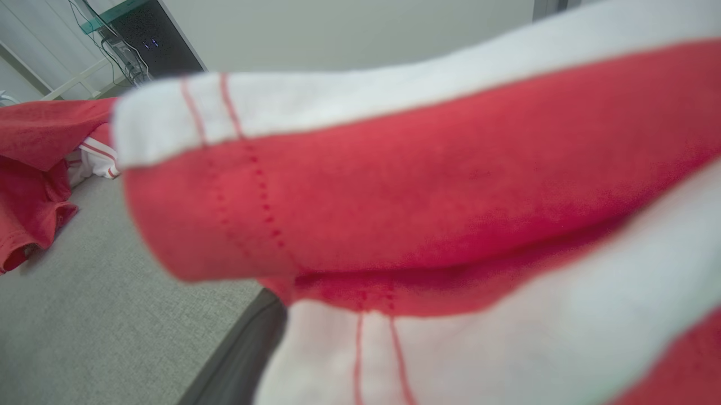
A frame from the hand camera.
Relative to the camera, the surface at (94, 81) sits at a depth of 171 cm.
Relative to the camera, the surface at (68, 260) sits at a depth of 23 cm.
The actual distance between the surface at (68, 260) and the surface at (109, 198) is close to 7 cm.
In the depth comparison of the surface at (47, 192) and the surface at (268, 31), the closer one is the surface at (47, 192).
